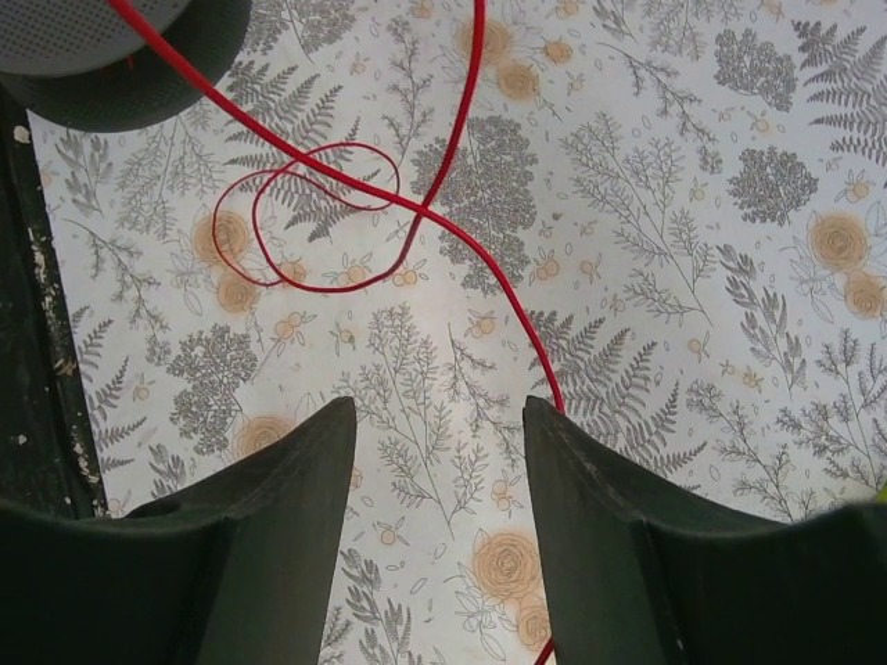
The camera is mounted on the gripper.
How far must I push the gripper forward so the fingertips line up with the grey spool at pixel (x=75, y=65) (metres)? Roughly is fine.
Roughly 0.25 metres

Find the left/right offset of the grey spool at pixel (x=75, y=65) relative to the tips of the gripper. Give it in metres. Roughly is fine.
0.22 metres to the left

